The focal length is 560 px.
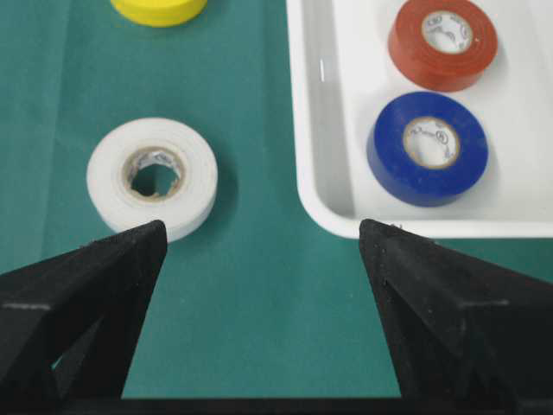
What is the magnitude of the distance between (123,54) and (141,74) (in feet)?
0.064

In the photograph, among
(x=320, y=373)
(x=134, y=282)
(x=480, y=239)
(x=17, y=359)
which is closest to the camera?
(x=17, y=359)

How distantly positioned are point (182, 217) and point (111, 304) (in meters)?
0.206

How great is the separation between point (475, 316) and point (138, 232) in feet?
0.279

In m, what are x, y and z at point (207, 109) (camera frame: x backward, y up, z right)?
(-0.368, 0.069, -0.043)

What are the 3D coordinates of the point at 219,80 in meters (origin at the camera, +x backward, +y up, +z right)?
(-0.376, 0.090, -0.036)

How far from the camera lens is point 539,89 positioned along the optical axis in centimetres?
40.0

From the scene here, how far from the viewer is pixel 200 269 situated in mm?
329

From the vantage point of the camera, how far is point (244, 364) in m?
0.312

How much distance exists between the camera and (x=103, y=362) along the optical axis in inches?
4.74

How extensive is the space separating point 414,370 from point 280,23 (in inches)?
12.92

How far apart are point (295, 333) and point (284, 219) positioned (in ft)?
0.229

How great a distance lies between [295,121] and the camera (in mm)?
326

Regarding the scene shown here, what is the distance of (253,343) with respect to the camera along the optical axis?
1.038 feet

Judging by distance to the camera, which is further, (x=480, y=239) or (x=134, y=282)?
(x=480, y=239)

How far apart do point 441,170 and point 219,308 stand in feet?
0.519

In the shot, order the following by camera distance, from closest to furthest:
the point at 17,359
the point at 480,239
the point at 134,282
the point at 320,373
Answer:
the point at 17,359, the point at 134,282, the point at 320,373, the point at 480,239

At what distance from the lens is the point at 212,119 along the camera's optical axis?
14.38 inches

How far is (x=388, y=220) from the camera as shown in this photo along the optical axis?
13.73 inches

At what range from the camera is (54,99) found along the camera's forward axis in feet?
1.176

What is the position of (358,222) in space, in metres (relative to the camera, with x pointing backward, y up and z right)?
(-0.305, -0.004, 0.046)

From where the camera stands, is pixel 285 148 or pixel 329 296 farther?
pixel 285 148

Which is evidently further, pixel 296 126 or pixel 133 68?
pixel 133 68
